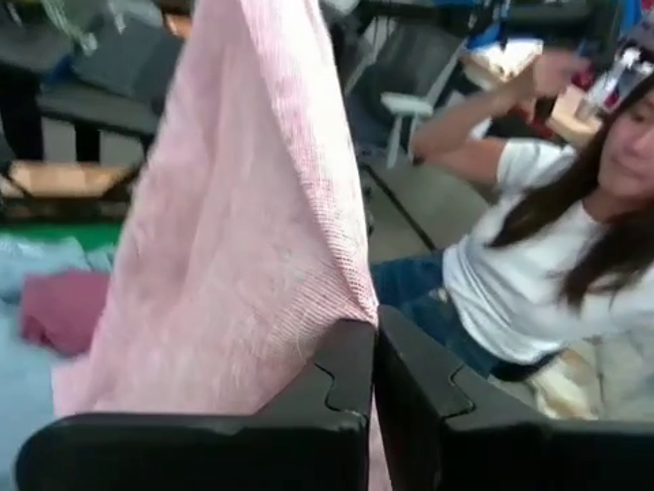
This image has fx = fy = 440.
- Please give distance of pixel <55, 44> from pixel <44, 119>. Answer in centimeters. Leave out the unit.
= 16.5
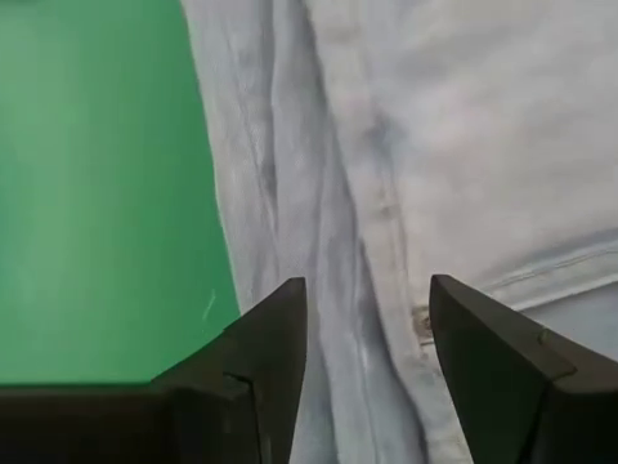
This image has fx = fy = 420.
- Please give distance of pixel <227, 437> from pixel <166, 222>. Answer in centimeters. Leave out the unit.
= 19.0
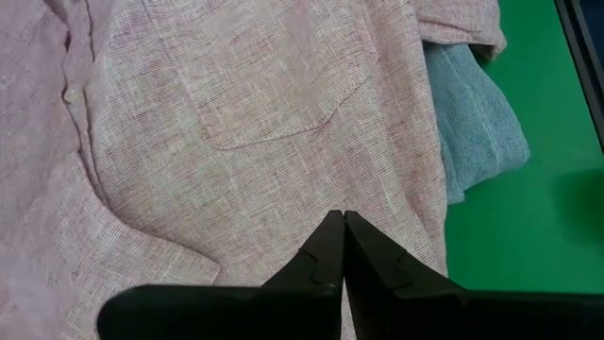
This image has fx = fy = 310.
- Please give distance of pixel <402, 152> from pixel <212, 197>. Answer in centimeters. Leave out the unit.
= 11.2
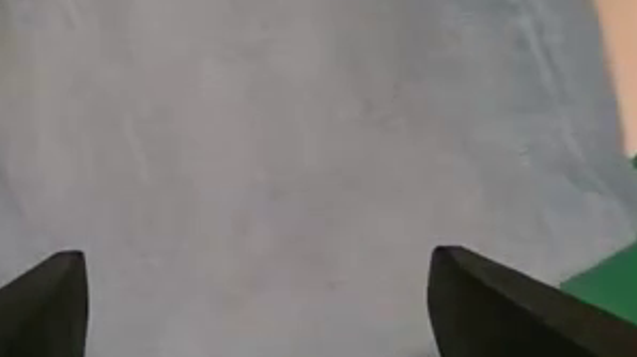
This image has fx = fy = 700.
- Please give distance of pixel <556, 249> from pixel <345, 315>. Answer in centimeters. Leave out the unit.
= 5.6
